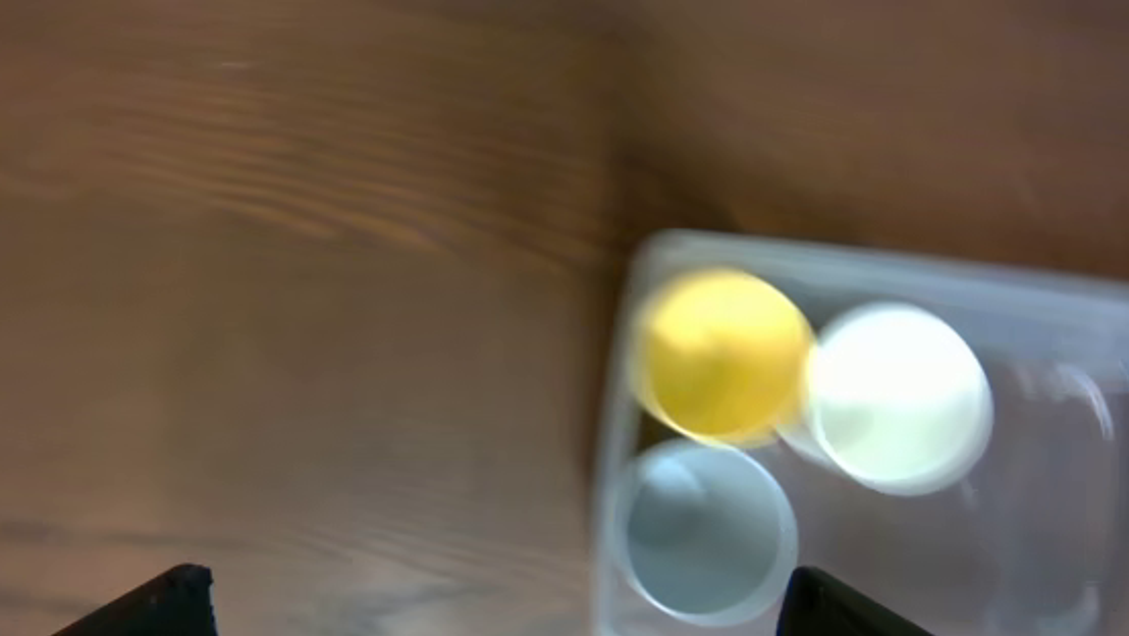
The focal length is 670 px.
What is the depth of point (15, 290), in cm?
38.4
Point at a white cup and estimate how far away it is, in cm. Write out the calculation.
Position in the image: (897, 386)
Edges: (805, 399), (991, 399)
Size in the image = 991 - 805 = 186 px
Real size ≈ 7.9 cm
Distance = focal length × real size / size in the image = 670 × 7.9 / 186 = 28.5 cm
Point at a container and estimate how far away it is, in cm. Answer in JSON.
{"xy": [993, 557], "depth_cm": 37.2}
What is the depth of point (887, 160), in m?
0.387
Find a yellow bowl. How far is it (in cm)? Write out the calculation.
Position in the image: (724, 335)
Edges: (700, 438), (739, 271)
Size in the image = √((739 - 700)² + (438 - 271)²) = 171 px
Real size ≈ 7.3 cm
Distance = focal length × real size / size in the image = 670 × 7.3 / 171 = 28.6 cm
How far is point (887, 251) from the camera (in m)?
0.384
